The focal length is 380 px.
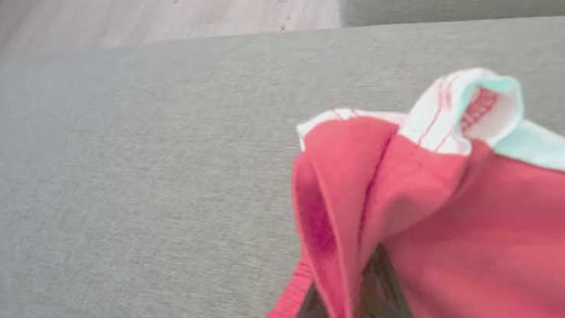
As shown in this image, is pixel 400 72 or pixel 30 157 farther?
pixel 30 157

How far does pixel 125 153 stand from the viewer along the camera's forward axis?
0.278 m

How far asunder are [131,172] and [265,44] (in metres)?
0.123

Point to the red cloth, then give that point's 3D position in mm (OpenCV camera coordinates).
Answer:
(549, 285), at (85, 40, 105)

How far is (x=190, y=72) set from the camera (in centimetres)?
30.1

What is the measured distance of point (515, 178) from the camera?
120mm

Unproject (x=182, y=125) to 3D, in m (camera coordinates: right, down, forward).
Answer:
(-0.063, -0.020, 0.267)

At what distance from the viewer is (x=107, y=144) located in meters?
0.295

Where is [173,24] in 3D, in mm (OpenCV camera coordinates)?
(-287, -359, 1167)

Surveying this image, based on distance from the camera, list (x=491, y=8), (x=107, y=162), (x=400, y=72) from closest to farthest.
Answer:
(x=400, y=72)
(x=107, y=162)
(x=491, y=8)

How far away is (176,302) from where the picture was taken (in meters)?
0.189

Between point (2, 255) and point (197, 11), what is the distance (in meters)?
0.978

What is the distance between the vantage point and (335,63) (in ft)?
0.777

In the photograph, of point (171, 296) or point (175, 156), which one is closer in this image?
point (171, 296)

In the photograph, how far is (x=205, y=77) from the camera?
28.9 centimetres

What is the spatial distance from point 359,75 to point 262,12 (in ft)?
2.783

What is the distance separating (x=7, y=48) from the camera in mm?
1633

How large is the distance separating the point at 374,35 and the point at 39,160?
0.269 meters
